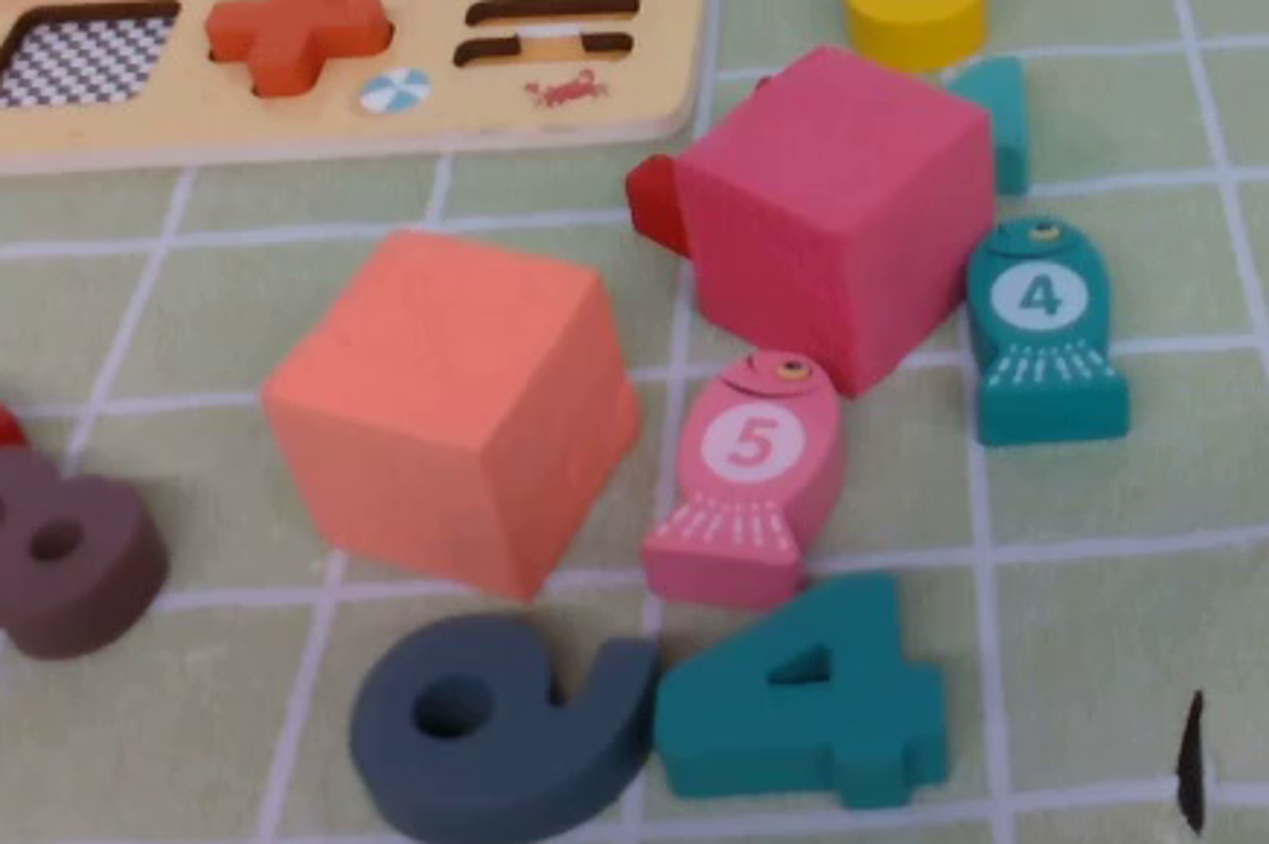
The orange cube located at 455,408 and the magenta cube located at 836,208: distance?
2.5 inches
